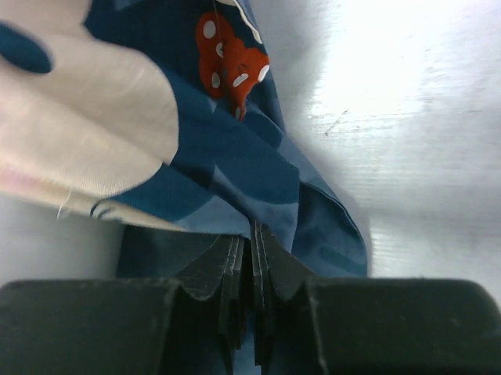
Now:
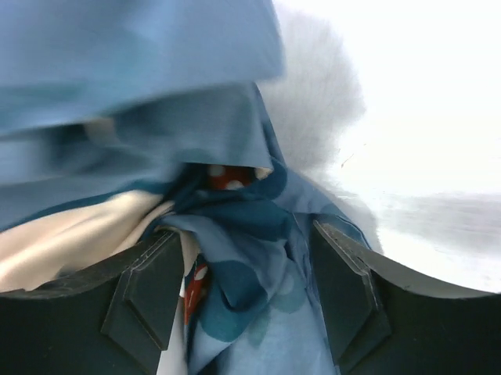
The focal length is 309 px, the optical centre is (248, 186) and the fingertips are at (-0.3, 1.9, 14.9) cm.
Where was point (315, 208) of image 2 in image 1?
[302, 177]
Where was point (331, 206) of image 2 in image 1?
[319, 180]
